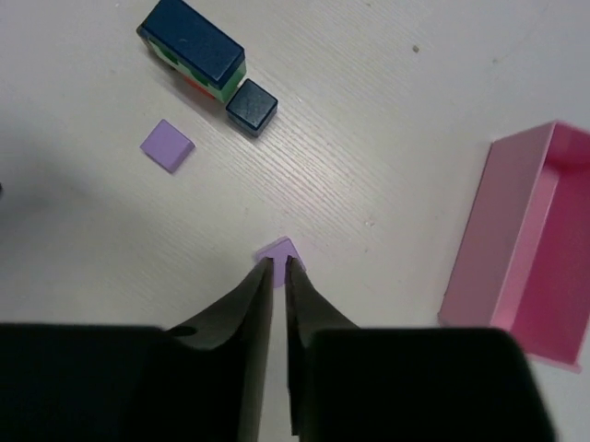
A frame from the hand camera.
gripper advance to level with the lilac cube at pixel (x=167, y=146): 0.147 meters
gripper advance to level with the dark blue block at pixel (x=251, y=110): 0.161 meters
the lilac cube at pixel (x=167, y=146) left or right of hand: left
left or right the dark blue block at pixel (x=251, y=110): left
